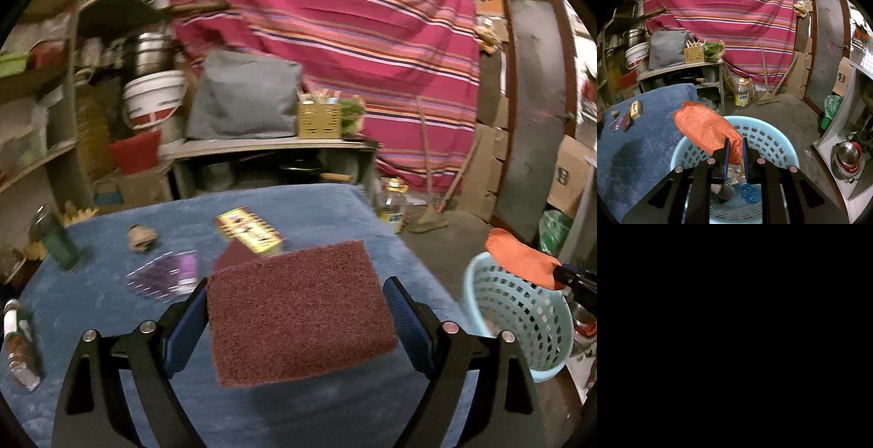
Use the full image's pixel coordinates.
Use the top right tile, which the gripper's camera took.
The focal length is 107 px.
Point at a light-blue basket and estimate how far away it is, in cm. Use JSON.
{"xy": [769, 134], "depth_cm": 25.3}
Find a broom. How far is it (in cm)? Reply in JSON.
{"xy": [767, 96], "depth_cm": 128.2}
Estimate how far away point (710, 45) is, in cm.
79.1
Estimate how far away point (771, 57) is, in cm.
115.8
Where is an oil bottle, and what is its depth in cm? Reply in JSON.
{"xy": [742, 96], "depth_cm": 108.4}
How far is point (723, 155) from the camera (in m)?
0.084
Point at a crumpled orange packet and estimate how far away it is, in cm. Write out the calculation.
Position in the image: (707, 127)
Endpoints: (699, 147), (723, 117)
Size in the image = √((723 - 699)² + (147 - 117)²) = 38 px
Physical size ≈ 5.8 cm
Distance = focal length · physical size / size in the image = 107 · 5.8 / 38 = 16.3 cm
